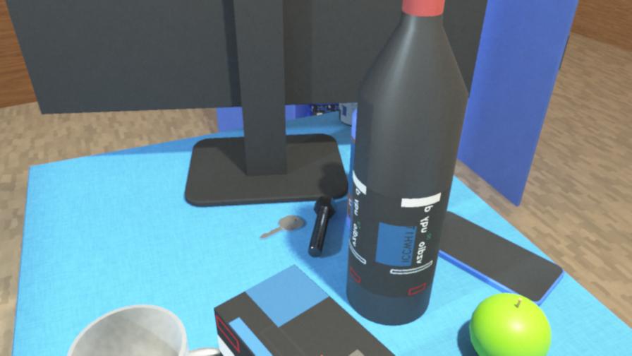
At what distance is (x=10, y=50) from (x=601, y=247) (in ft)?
8.923

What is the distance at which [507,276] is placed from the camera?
1.811ft

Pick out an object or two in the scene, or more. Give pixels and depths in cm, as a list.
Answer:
- bottle (403, 167): 40.3 cm
- bolt (321, 224): 60.5 cm
- phone (498, 260): 57.3 cm
- monitor (225, 72): 64.8 cm

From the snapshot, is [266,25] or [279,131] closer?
[266,25]

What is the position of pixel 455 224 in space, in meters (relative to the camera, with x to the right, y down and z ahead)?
(0.170, 0.057, 0.625)

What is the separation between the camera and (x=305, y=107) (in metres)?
2.479

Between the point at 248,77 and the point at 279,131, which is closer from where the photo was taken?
the point at 248,77

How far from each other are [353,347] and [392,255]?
177mm

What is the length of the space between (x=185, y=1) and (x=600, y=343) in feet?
1.868

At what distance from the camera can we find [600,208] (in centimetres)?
194.0

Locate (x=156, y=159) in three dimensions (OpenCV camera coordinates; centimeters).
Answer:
(-23.8, -2.8, 76.0)

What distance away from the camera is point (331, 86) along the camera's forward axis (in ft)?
2.212

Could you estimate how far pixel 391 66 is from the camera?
0.381 metres

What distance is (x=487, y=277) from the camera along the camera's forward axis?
551 millimetres

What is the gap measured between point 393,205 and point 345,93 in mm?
292

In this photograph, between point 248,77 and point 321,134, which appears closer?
point 248,77

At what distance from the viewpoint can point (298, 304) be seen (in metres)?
0.311

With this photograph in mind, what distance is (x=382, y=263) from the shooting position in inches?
18.20
